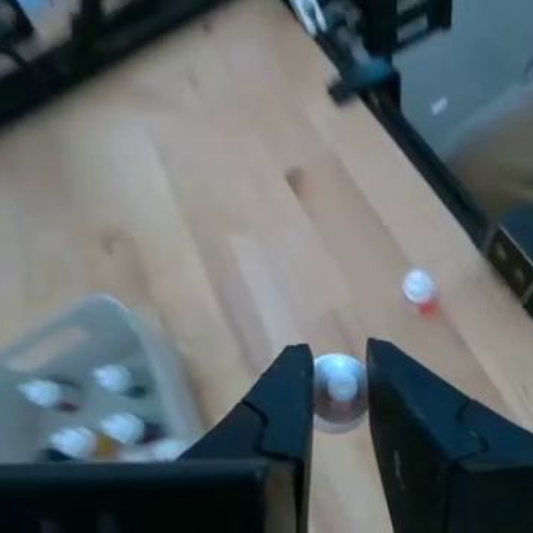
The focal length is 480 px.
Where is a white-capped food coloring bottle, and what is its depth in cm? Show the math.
Position in the image: (338, 379)
Endpoints: (339, 352), (342, 432)
Apparent size = √((342 - 339)² + (432 - 352)²) = 80 px
True size ≈ 1.7 cm
Distance from the camera = focal length × true size / apparent size = 480 × 1.7 / 80 = 10.2 cm
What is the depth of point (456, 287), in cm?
32.6
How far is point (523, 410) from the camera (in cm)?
28.5
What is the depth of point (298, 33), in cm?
47.7
